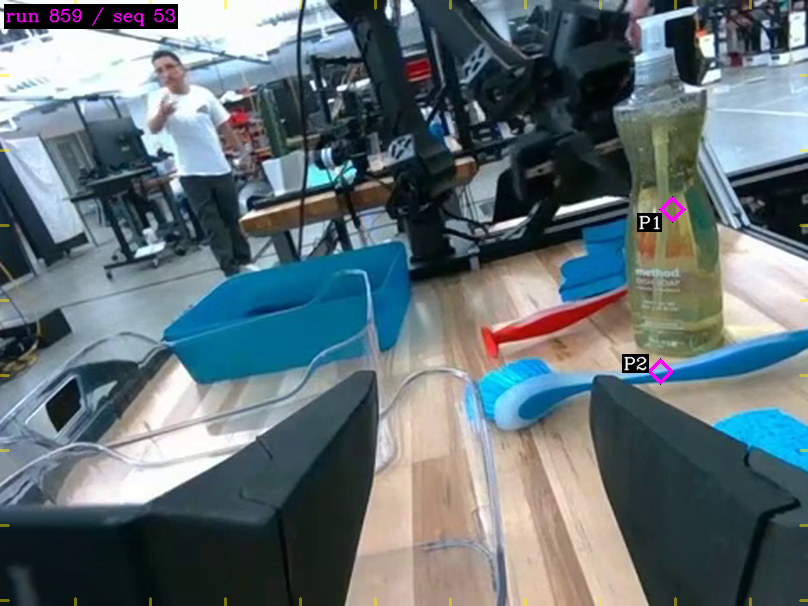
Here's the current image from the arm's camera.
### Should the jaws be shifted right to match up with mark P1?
yep

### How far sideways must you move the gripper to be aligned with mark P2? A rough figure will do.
right 6 inches

